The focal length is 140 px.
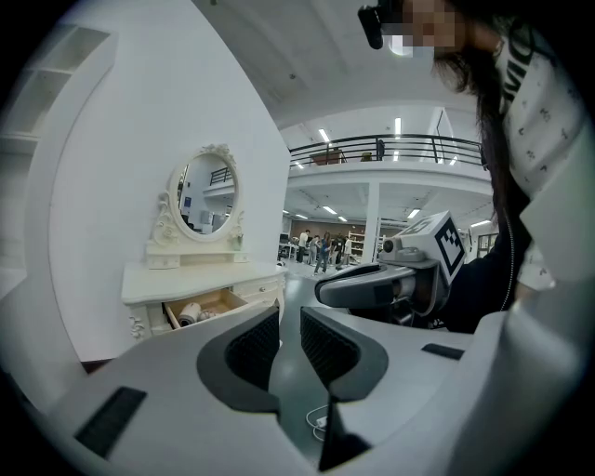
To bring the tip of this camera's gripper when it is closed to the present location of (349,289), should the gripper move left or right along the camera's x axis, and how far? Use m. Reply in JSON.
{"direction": "right", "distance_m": 0.051}

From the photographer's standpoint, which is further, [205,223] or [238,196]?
[238,196]

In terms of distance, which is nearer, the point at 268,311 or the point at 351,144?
the point at 268,311

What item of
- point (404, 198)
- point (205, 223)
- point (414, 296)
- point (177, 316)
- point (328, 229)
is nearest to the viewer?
point (414, 296)

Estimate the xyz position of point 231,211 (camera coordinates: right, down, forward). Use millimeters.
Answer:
(-497, -206, 1026)

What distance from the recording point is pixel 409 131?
3.09 m

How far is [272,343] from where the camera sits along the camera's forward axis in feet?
0.31

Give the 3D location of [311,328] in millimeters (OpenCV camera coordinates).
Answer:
(12, 66, 91)

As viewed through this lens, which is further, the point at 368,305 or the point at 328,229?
the point at 328,229

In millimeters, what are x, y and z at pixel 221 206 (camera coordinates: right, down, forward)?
(-543, -231, 959)

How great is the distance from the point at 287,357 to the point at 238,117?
1998 millimetres

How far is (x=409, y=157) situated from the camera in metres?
2.70

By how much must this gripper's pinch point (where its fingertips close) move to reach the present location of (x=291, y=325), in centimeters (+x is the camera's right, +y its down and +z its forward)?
(-5.0, 97.7, 137.4)

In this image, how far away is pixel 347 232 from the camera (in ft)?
19.50

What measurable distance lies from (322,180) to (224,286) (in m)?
3.20

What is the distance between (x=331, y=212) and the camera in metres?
5.48

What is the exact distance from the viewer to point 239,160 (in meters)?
0.98

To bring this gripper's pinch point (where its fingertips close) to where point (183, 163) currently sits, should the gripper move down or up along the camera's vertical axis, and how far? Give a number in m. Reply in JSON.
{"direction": "up", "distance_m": 0.493}

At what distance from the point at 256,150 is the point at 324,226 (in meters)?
5.47

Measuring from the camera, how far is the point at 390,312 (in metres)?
0.15

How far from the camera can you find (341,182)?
289.6 centimetres

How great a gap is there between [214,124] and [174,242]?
0.83m

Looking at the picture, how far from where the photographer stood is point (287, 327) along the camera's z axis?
1438mm

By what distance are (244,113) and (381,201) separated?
152.60 inches

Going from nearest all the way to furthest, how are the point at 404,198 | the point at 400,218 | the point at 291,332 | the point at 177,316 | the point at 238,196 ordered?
the point at 177,316 → the point at 238,196 → the point at 291,332 → the point at 404,198 → the point at 400,218

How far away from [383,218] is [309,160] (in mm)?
3590

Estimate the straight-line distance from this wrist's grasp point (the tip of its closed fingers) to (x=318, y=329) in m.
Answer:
0.03
